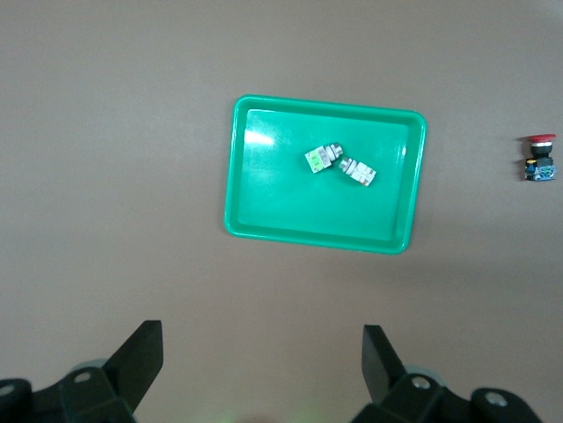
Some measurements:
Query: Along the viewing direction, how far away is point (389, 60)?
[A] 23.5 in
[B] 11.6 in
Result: A
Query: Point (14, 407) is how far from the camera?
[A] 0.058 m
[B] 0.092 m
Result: B
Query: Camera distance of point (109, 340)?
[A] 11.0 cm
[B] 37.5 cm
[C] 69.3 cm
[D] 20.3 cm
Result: C
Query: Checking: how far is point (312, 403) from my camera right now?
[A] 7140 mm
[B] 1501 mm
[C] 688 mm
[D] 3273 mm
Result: C
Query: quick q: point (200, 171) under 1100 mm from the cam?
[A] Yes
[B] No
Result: A
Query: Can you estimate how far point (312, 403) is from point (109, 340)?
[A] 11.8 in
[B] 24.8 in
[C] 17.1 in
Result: C
